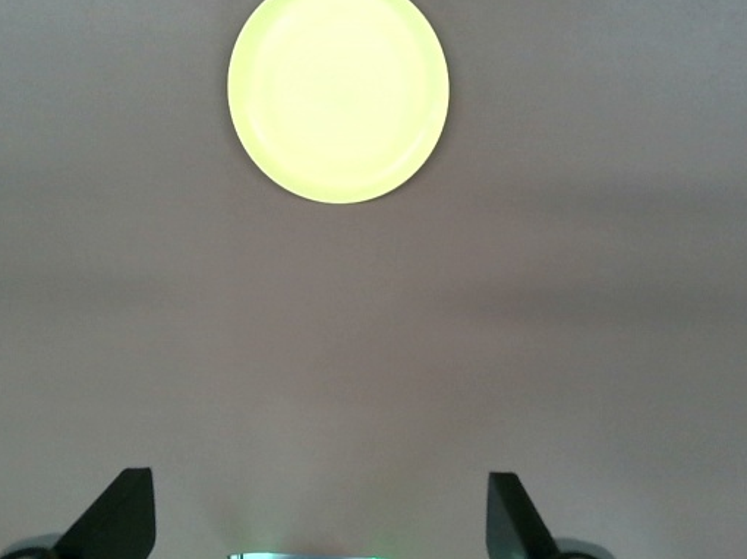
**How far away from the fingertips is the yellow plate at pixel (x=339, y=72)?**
39.4 centimeters

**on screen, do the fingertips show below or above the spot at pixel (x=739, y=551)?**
above

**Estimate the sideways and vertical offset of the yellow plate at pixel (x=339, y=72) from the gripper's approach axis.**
0.7 centimeters to the left, then 19.8 centimeters up

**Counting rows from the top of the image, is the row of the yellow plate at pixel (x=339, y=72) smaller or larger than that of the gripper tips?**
smaller

